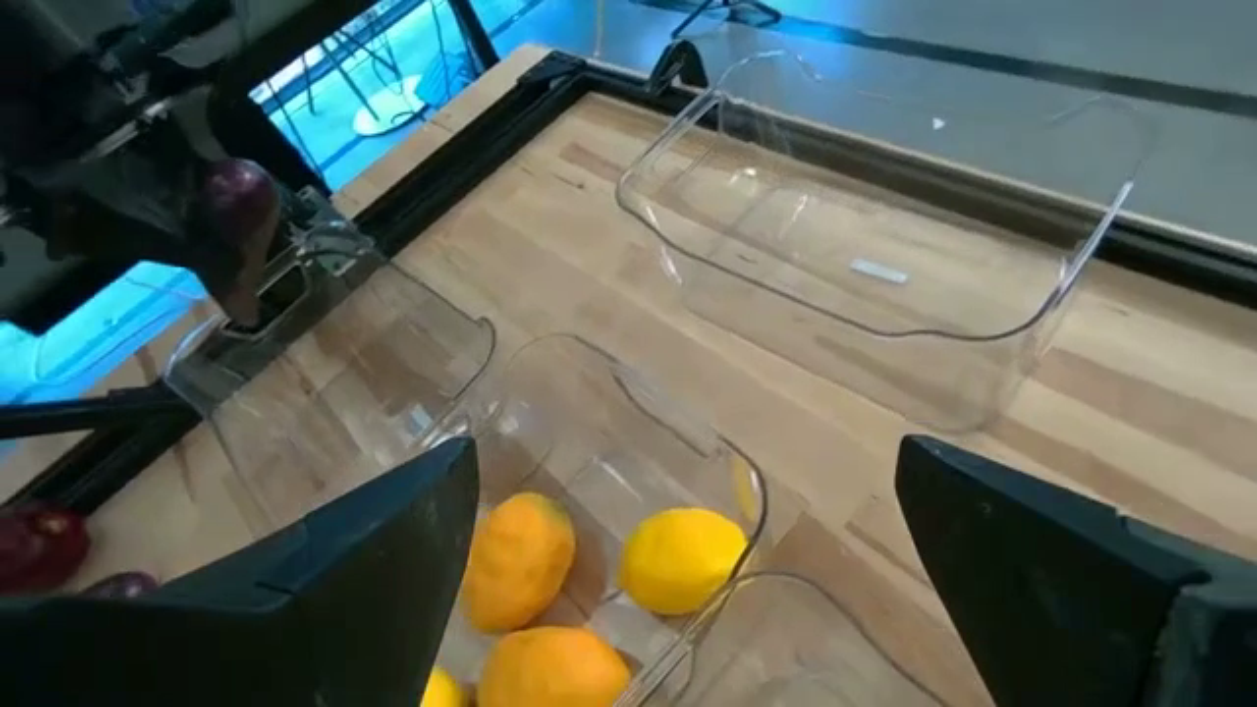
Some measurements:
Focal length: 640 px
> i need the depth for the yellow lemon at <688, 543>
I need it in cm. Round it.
The range from the camera to the yellow lemon at <688, 543> is 32cm.
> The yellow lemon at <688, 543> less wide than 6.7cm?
yes
